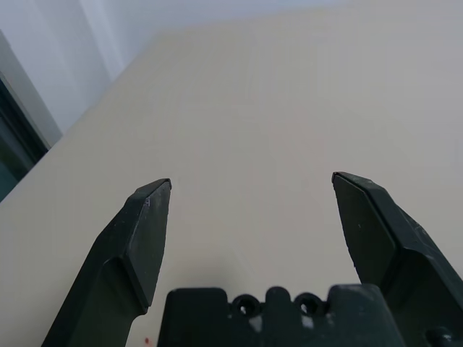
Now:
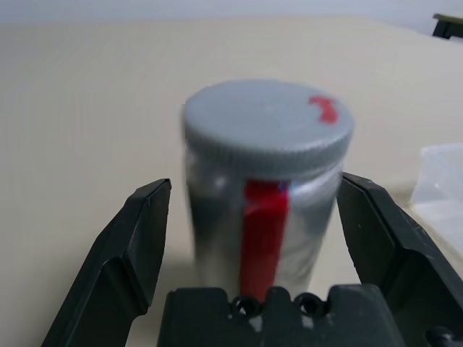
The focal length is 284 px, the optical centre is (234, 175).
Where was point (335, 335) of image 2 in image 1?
on the gripper
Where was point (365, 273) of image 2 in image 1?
on the gripper
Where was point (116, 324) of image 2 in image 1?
on the gripper
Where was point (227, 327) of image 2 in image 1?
on the gripper
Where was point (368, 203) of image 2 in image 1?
on the gripper
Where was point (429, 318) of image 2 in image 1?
on the gripper
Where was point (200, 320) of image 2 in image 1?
on the gripper
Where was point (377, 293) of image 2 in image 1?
on the gripper
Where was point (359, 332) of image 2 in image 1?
on the gripper
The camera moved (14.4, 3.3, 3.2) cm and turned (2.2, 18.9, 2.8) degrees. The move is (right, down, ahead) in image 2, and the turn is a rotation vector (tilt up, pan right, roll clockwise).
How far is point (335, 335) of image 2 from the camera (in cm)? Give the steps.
Same point in image 1: it moves with the camera, so can't triangulate
Depth ≈ 5.5 cm
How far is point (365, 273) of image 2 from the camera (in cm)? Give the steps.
Same point in image 1: it moves with the camera, so can't triangulate
Depth ≈ 9.3 cm
